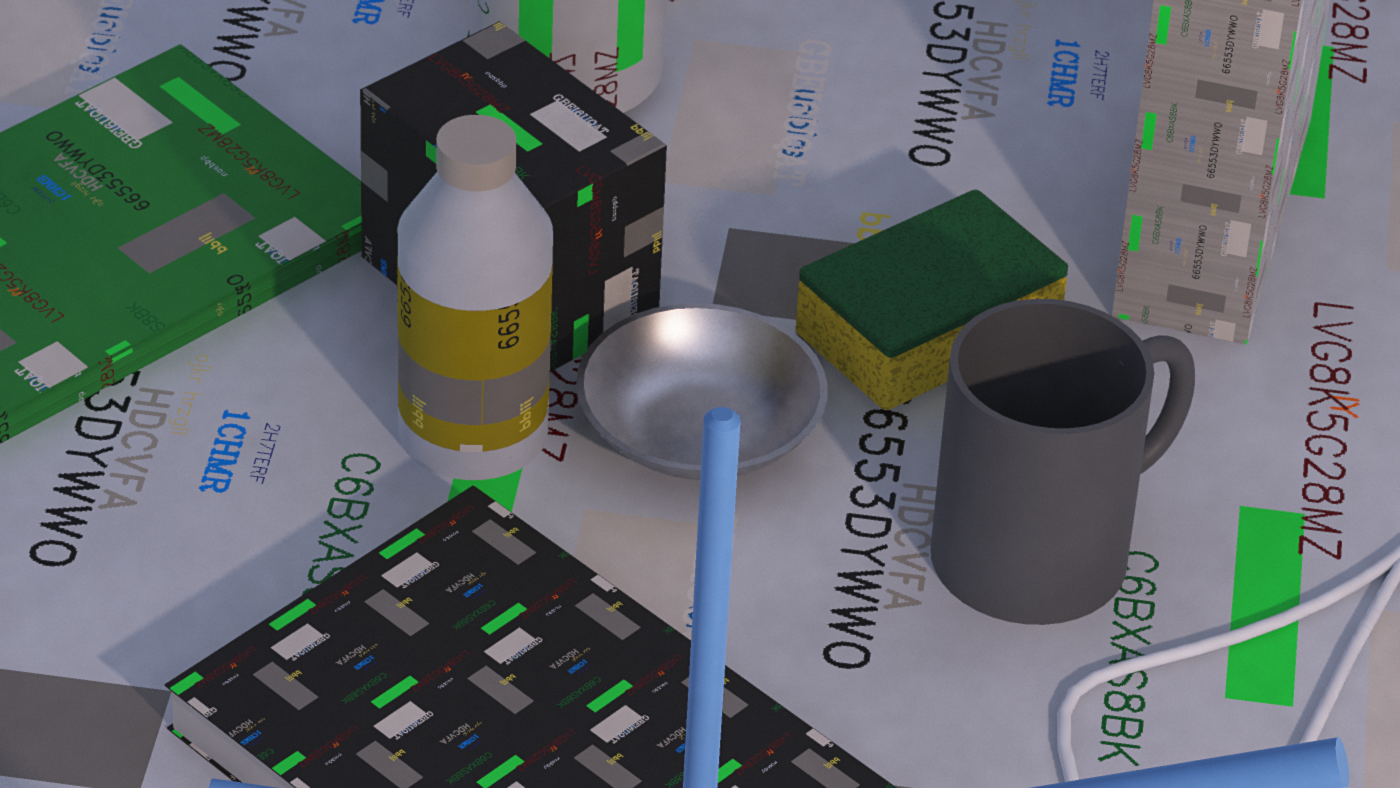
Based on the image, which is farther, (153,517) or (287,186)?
(287,186)

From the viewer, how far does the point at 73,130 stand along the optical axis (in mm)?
1950

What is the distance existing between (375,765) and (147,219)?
0.334 m

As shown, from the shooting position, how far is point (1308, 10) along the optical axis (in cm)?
183.8

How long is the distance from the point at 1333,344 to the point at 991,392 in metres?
0.190

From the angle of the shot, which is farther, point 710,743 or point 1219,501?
point 1219,501

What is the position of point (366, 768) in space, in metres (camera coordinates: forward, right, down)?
(1.669, -0.120, 0.135)

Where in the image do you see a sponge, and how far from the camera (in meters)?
(919, 293), 1.862 meters

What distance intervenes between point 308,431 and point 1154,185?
35.2 centimetres

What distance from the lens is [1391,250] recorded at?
1.949 metres

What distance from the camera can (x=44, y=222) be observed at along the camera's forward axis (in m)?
1.904

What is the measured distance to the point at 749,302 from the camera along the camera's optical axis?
190.7cm

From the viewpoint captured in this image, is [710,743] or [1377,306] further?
[1377,306]

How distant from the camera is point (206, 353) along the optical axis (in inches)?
73.60

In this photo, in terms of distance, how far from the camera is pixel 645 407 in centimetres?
185.0

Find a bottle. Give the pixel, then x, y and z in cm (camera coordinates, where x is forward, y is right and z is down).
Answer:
[474,309], at (176.1, -8.6, -3.2)

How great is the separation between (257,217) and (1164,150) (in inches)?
14.74

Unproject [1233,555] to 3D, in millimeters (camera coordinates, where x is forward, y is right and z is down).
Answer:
(1806, 208, 63)

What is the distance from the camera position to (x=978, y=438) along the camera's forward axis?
172.4 centimetres
